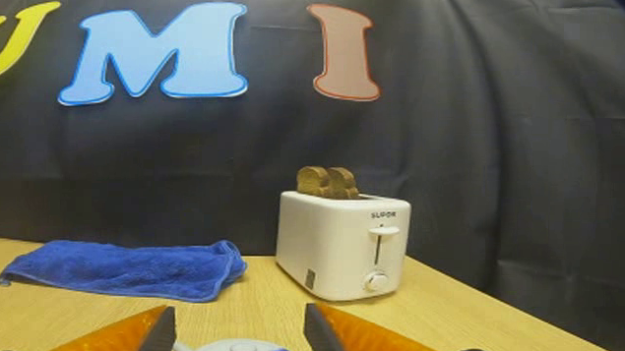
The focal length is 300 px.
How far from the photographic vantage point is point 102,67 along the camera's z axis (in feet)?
1.43

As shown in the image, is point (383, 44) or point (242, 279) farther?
point (383, 44)

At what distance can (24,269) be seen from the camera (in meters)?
0.25

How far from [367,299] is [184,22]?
0.67m

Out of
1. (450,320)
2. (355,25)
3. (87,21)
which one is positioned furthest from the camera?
(355,25)

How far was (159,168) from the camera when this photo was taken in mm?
493

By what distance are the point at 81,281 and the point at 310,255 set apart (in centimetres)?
34.0

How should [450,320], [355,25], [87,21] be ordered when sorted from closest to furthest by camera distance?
[450,320] < [87,21] < [355,25]

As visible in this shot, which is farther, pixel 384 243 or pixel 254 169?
pixel 254 169

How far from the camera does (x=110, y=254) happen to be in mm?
356

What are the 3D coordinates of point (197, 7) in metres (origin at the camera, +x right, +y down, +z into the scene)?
(-0.201, -0.427, 0.505)

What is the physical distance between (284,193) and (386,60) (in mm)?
455

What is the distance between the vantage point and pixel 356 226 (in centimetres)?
38.6

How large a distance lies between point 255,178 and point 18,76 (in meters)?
0.60

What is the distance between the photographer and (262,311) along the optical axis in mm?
339

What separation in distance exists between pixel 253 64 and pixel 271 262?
0.44m

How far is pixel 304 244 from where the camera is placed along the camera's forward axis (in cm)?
44.7

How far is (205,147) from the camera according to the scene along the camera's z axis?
0.52 meters

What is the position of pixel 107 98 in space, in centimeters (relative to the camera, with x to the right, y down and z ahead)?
(-36.6, -18.2, 44.7)

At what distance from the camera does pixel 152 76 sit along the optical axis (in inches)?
18.69

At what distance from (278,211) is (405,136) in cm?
36.4

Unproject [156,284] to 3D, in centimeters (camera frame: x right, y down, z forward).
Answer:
(-20.5, 16.9, 34.0)

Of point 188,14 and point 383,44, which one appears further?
point 383,44
